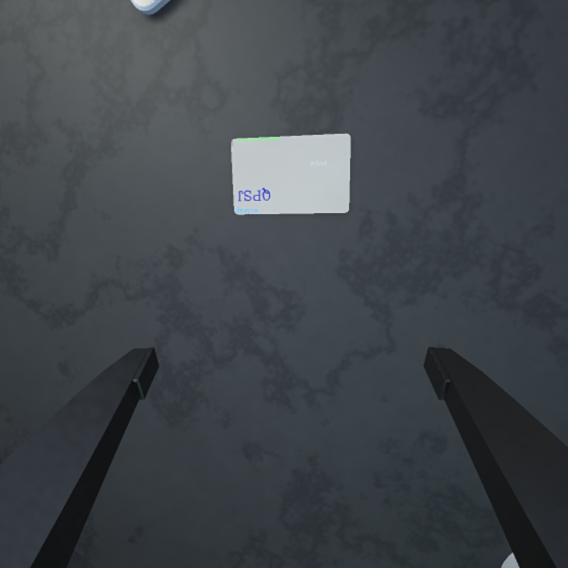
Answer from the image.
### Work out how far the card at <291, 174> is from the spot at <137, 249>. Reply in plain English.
In the real scene, the card at <291, 174> and the spot at <137, 249> are separated by 5.5 inches, point to point.

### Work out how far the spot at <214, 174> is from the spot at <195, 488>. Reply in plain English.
In the real scene, the spot at <214, 174> and the spot at <195, 488> are separated by 11.2 inches, point to point.

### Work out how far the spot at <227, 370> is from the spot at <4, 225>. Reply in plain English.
In the real scene, the spot at <227, 370> and the spot at <4, 225> are separated by 8.9 inches, point to point.

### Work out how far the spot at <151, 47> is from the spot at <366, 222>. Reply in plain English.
In the real scene, the spot at <151, 47> and the spot at <366, 222> are separated by 7.8 inches, point to point.

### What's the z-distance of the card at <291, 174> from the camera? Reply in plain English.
The card at <291, 174> lies at roughly 10.0 inches from the camera.

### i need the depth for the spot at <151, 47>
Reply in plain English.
The spot at <151, 47> is at a depth of 9.8 inches.

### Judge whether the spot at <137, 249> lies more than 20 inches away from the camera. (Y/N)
N

